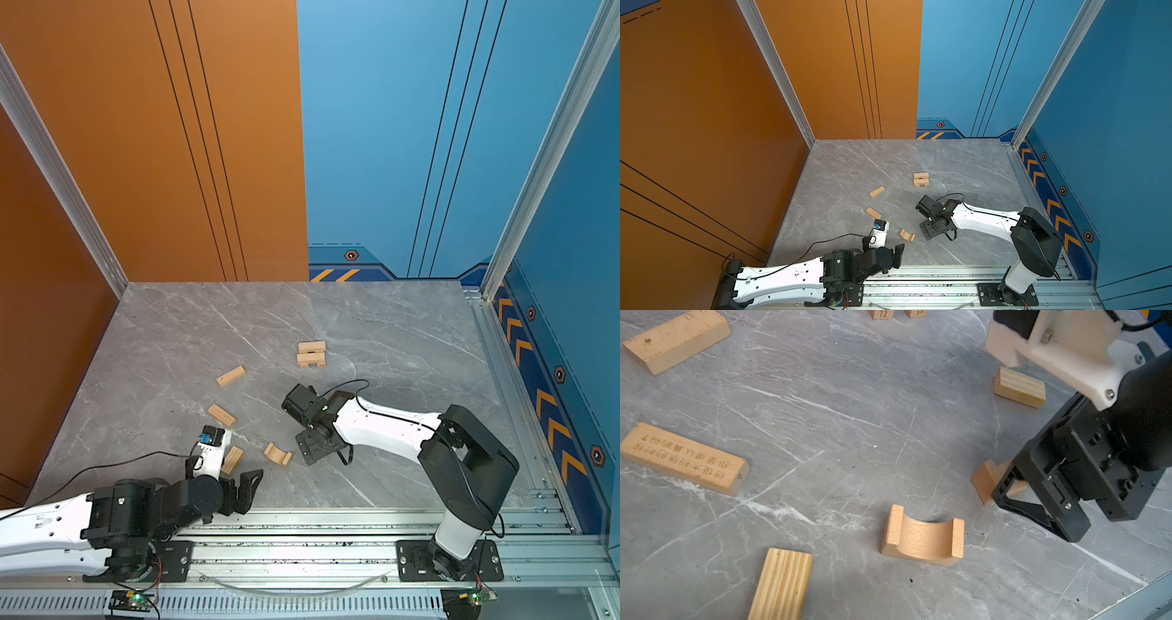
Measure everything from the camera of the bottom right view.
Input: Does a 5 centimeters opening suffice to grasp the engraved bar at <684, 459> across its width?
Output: yes
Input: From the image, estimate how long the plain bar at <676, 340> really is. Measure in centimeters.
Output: 7.6 centimeters
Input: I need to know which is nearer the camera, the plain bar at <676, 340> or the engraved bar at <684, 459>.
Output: the engraved bar
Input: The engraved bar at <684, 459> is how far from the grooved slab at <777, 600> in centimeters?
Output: 11.7 centimeters
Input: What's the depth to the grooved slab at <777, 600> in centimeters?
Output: 18.1 centimeters
